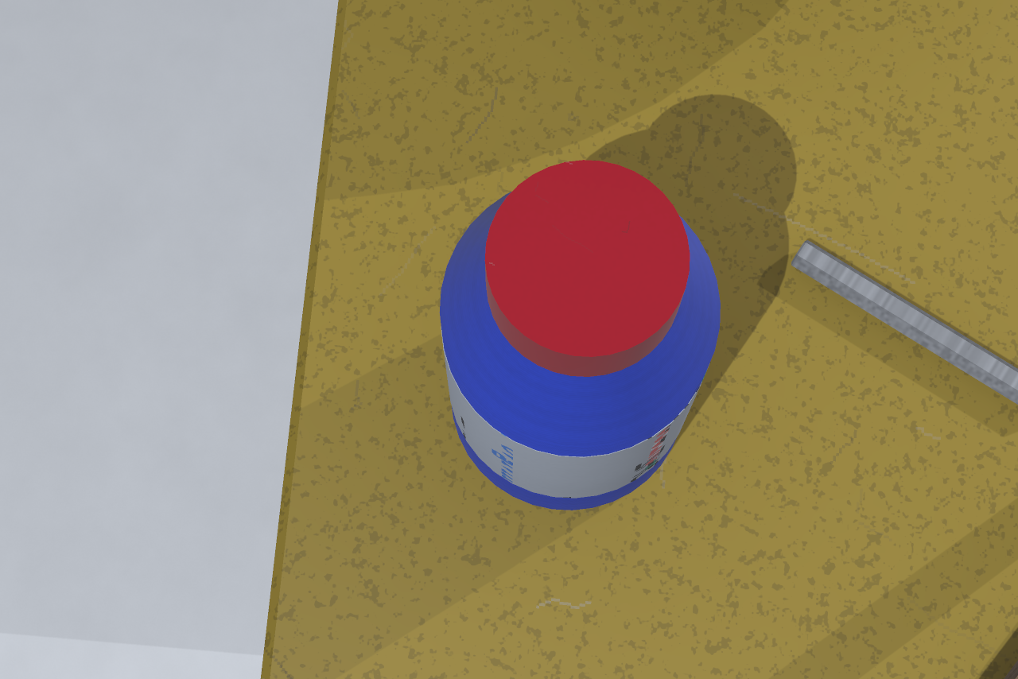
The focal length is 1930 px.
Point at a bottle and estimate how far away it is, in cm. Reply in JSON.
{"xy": [576, 334], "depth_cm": 28.0}
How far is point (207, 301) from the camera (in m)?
1.217
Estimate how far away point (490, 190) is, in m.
0.384
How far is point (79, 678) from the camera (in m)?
1.161
